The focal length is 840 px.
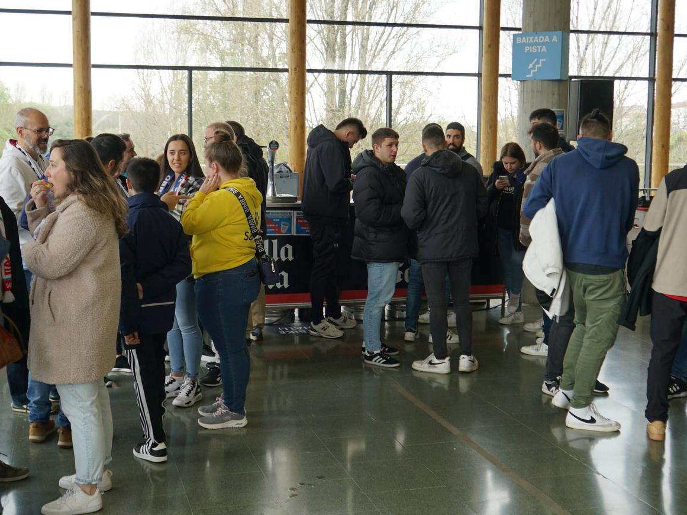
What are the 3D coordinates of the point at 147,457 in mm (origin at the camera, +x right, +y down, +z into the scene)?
(-966, 980, 4131)

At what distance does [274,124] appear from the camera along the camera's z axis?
12.5 metres

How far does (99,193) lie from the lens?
336cm

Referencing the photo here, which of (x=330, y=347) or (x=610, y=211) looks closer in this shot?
(x=610, y=211)

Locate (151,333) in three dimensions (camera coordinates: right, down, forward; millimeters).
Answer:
(-914, 361, 3966)

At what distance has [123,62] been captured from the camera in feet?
38.6

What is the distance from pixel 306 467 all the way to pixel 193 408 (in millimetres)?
1124

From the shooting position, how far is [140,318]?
154 inches

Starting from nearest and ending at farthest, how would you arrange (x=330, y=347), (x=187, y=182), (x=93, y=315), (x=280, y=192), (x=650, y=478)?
1. (x=93, y=315)
2. (x=650, y=478)
3. (x=187, y=182)
4. (x=330, y=347)
5. (x=280, y=192)

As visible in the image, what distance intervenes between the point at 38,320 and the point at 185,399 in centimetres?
172

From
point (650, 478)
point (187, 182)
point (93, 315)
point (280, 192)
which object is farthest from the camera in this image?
point (280, 192)

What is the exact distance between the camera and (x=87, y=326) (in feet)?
11.1

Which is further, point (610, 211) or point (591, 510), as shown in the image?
point (610, 211)

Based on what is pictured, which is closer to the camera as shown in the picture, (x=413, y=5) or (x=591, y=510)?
(x=591, y=510)

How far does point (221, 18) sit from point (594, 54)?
6.21 meters

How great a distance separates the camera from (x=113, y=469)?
160 inches

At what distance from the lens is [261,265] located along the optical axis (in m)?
4.77

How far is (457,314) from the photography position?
577cm

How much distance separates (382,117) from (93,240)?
9.98m

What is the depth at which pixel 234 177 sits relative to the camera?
4450mm

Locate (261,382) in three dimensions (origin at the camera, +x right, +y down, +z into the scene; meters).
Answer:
(-0.54, 0.82, 5.52)

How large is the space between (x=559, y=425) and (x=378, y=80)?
8.83 meters

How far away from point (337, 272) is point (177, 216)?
204cm
